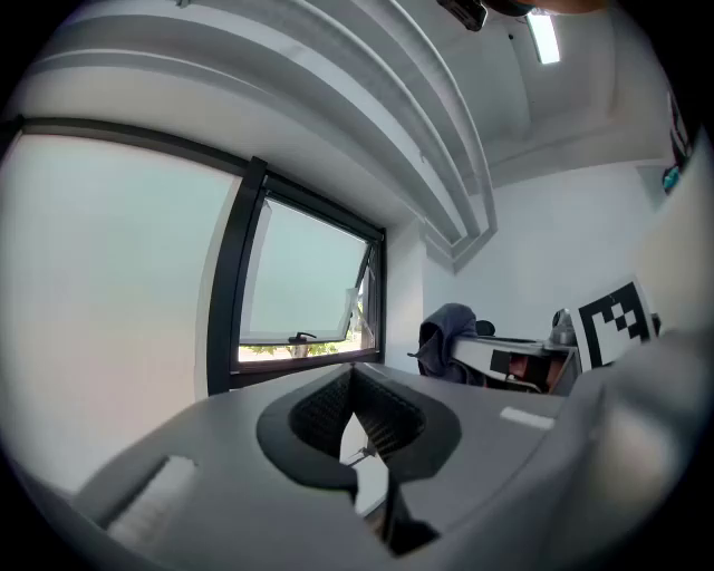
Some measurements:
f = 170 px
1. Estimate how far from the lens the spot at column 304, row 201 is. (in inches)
30.2
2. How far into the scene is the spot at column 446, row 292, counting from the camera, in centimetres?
174.9
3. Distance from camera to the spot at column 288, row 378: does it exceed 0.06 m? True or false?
True.
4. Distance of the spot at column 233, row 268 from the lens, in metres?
0.520
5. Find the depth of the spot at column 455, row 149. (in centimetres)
184.5
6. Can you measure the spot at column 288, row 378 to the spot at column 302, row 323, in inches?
40.8
